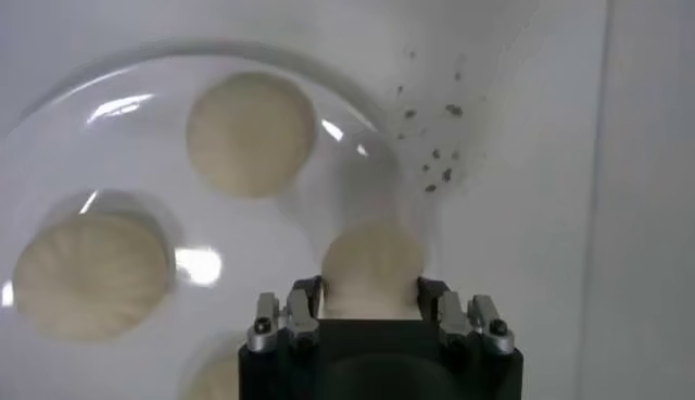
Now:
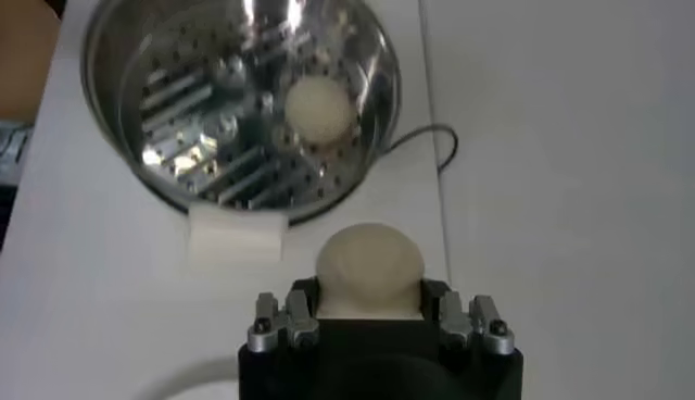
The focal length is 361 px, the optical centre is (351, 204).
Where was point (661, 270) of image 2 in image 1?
out of view
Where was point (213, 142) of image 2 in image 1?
out of view
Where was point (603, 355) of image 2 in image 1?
out of view
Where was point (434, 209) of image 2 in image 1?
out of view
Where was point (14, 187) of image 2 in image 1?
out of view
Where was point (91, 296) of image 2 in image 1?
out of view
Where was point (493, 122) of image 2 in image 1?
out of view
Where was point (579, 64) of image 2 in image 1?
out of view
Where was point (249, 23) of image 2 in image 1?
out of view
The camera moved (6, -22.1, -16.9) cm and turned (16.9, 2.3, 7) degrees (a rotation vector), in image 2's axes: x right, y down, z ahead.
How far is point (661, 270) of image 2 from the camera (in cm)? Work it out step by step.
Match in image 1: out of view, so can't triangulate
Depth ≈ 65.9 cm
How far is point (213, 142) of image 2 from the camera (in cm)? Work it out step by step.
Match in image 1: out of view, so can't triangulate
Depth ≈ 38.4 cm
